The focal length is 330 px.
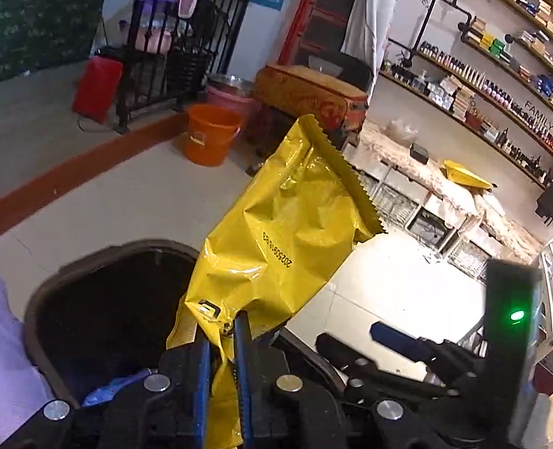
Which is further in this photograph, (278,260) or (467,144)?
(467,144)

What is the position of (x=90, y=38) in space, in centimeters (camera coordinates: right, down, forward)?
(-150.6, -163.2, 210.5)

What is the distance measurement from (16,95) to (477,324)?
2617 mm

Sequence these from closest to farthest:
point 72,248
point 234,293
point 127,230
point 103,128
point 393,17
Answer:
point 234,293 < point 72,248 < point 127,230 < point 103,128 < point 393,17

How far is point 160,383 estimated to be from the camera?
0.232 feet

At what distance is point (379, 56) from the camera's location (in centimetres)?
156.6

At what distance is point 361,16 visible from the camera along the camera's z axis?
1.479 meters

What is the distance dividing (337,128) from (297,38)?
0.752m

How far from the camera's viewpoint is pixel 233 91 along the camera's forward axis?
179.8 cm

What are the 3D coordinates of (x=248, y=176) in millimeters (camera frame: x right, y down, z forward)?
(-145, -260, 1741)

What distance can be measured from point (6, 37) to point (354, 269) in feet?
8.596

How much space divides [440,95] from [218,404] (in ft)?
6.636

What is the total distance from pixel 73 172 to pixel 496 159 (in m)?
2.331

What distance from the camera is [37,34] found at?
1.597 metres

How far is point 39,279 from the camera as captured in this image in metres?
0.821

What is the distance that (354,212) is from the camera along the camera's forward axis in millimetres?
129

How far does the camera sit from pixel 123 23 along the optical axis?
1246 millimetres

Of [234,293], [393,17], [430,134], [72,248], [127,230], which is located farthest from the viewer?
[430,134]

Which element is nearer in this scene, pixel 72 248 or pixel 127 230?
pixel 72 248

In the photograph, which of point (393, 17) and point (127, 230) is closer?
point (127, 230)

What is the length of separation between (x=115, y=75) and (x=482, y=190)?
2166 mm

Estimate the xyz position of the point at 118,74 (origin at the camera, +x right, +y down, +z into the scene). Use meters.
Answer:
(-0.727, -0.740, 1.310)

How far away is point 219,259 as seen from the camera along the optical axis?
113 mm
